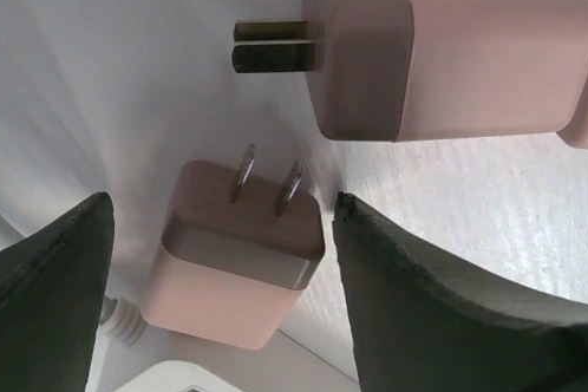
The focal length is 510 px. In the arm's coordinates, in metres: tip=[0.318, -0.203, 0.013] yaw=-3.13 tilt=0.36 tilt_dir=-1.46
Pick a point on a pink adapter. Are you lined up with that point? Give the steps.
Pink adapter: at (241, 245)
Where the gripper would land: (222, 201)
Error right in the image ≈ 0.006 m
Error up in the image ≈ 0.004 m
Image right, in the arm's axes = (cos(yaw), sin(yaw)) = (cos(-3.13), sin(-3.13)) = (-1.000, -0.012)
Image up, in the arm's axes = (-sin(yaw), cos(yaw)) = (0.012, -1.000)
Move = error right × image right + error up × image up = 0.006 × (-1.000, -0.012) + 0.004 × (0.012, -1.000) = (-0.006, -0.004) m
Goal = tip + move = (0.318, -0.203) + (-0.006, -0.004) = (0.312, -0.207) m
Distance to move = √((-0.006)² + (-0.004)²) = 0.007 m
Lined up (within 0.02 m)? 0.007 < 0.02, so yes
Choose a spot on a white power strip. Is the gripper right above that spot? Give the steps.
White power strip: at (178, 378)
Where the gripper would land: (222, 201)
Error right in the image ≈ -0.013 m
Error up in the image ≈ -0.047 m
Image right, in the arm's axes = (cos(yaw), sin(yaw)) = (cos(-3.13), sin(-3.13)) = (-1.000, -0.012)
Image up, in the arm's axes = (-sin(yaw), cos(yaw)) = (0.012, -1.000)
Move = error right × image right + error up × image up = -0.013 × (-1.000, -0.012) + (-0.047) × (0.012, -1.000) = (0.012, 0.047) m
Goal = tip + move = (0.318, -0.203) + (0.012, 0.047) = (0.330, -0.156) m
Distance to move = √(0.012² + 0.047²) = 0.049 m
Lined up (within 0.02 m)? 0.049 ≥ 0.02, so no
